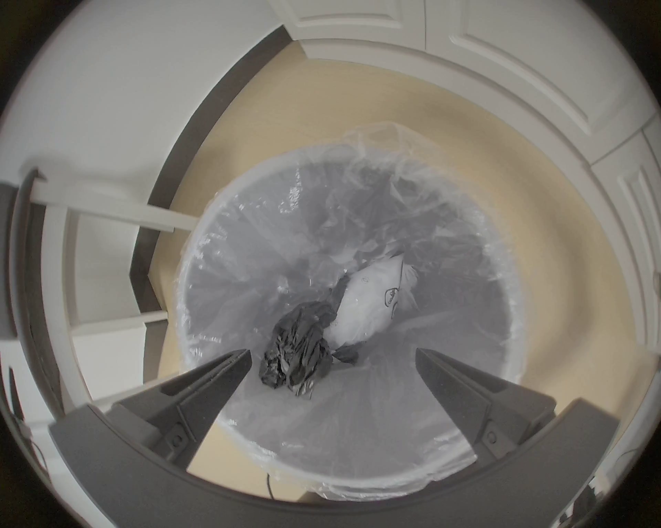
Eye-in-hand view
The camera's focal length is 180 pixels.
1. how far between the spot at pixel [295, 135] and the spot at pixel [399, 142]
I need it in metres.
About 0.237 m.
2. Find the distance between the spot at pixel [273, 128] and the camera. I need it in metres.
About 0.382 m.
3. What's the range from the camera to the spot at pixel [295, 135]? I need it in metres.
About 0.359 m.
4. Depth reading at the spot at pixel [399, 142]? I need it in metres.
About 0.286 m.
